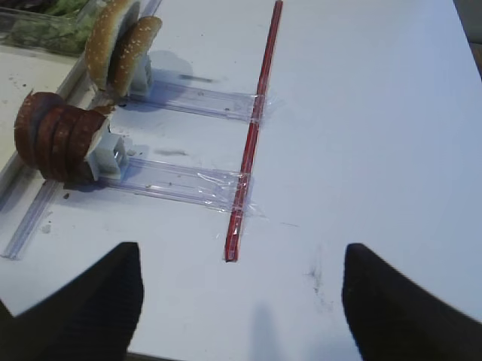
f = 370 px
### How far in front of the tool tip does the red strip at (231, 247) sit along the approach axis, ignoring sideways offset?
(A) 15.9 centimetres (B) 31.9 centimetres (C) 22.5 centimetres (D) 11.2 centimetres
(A) 15.9 centimetres

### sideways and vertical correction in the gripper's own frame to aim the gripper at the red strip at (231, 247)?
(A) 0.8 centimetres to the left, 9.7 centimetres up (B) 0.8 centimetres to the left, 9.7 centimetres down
(B) 0.8 centimetres to the left, 9.7 centimetres down

